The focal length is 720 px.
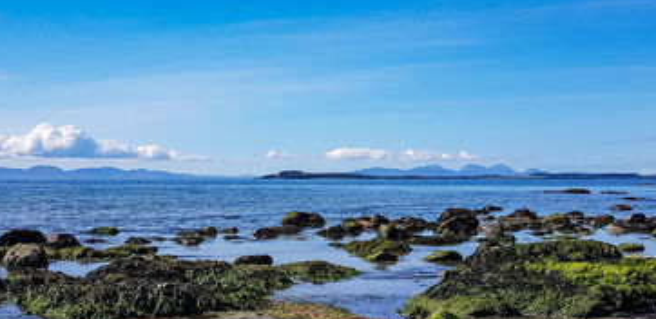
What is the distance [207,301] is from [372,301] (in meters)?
5.44

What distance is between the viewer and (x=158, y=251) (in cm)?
4102

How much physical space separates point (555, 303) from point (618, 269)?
3.70 metres

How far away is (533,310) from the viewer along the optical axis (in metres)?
19.9

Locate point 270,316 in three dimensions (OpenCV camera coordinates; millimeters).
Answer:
(-1643, 4508, 20400)

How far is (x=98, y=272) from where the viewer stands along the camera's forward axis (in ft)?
89.3

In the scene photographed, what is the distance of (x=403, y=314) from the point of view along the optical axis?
20963 millimetres

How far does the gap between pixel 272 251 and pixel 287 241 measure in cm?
546

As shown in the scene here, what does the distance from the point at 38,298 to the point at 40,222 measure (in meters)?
47.1

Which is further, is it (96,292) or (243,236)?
(243,236)

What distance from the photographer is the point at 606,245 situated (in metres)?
34.3

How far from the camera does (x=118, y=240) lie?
155 feet

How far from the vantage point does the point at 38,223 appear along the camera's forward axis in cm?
6345

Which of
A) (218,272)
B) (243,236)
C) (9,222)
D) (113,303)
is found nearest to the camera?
(113,303)

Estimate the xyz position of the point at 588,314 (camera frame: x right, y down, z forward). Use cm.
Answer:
(684, 409, 1895)

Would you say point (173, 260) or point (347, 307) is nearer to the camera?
point (347, 307)

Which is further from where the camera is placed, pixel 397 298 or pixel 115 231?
pixel 115 231

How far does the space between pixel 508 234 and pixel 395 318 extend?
101 ft

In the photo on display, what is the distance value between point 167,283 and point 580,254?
1794 cm

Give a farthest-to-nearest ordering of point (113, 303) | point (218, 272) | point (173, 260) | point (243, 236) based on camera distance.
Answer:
1. point (243, 236)
2. point (173, 260)
3. point (218, 272)
4. point (113, 303)

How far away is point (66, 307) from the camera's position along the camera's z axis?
20.8 metres

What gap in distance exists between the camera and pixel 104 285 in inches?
893

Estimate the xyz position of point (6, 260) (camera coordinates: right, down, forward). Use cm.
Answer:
(-1512, 472, 3311)
